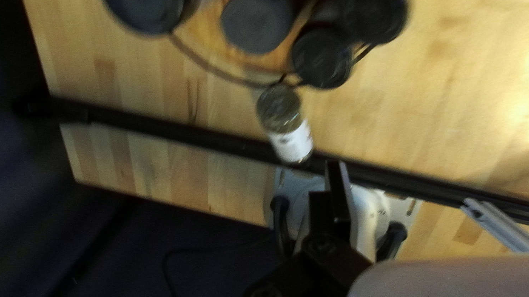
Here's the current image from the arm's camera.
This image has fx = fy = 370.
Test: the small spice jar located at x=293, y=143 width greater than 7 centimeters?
No
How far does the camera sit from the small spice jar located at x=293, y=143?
That's 38 centimeters.
